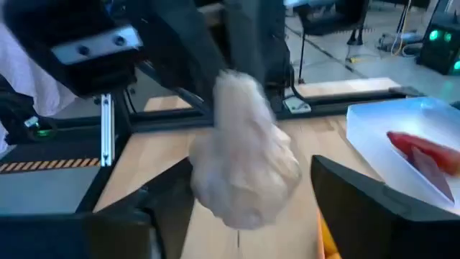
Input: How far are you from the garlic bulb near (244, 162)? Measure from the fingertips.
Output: ~2.2 cm
